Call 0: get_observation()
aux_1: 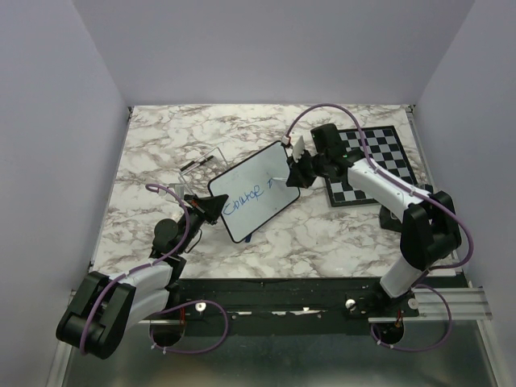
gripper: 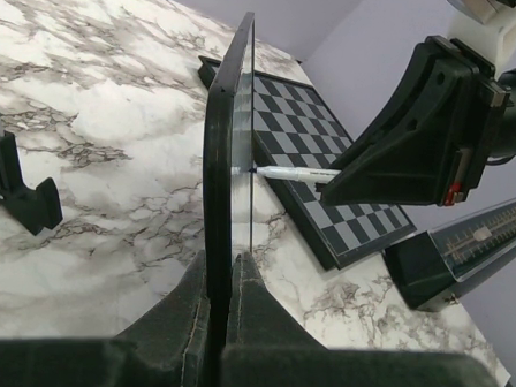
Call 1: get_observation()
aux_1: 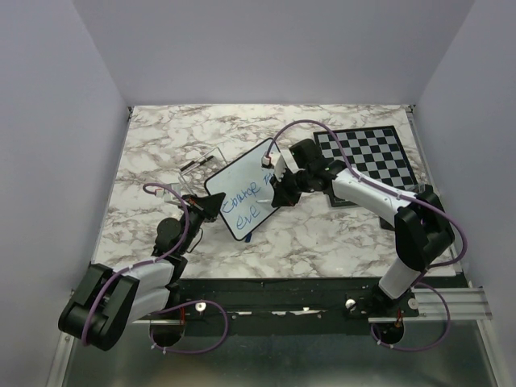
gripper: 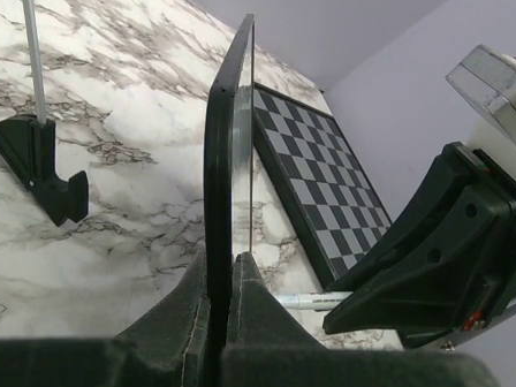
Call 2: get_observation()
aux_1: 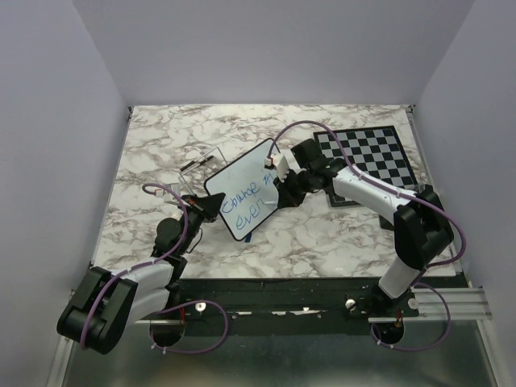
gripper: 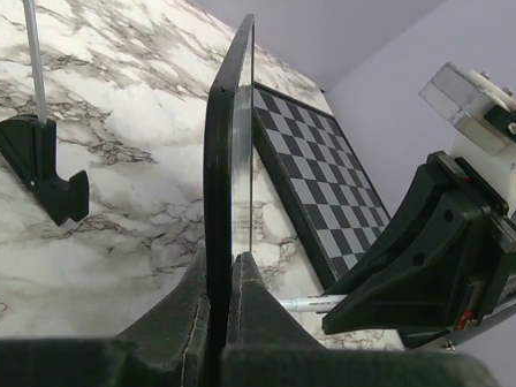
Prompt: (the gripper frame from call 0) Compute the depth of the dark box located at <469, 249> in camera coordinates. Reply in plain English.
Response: Close to 574 mm.

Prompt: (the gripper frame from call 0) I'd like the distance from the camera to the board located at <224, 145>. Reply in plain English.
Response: It's 99 mm away.

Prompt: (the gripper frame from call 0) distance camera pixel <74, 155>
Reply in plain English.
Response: Close to 351 mm.

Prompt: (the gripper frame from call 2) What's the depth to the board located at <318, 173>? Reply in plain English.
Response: It's 624 mm away.

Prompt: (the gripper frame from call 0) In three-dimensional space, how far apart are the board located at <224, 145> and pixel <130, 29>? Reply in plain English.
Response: roughly 501 mm

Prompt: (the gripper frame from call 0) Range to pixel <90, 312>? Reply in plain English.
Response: It's roughly 278 mm from the lens.

